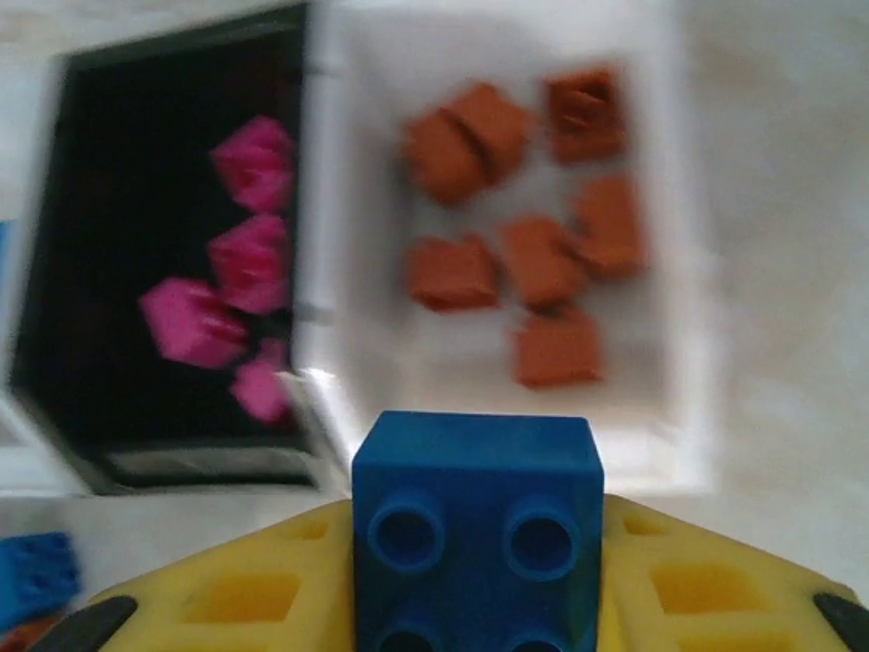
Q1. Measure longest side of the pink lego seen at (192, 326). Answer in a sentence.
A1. Physically, the pink lego seen at (192, 326) is about 47 millimeters in length.

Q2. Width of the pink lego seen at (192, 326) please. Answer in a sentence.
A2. Side to side, the width of the pink lego seen at (192, 326) is about 32 millimeters.

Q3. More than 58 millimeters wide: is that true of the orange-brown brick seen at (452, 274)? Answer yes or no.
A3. no

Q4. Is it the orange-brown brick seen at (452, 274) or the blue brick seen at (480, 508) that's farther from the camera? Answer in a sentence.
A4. Of the orange-brown brick seen at (452, 274) and the blue brick seen at (480, 508), the more remote from the camera is the orange-brown brick.

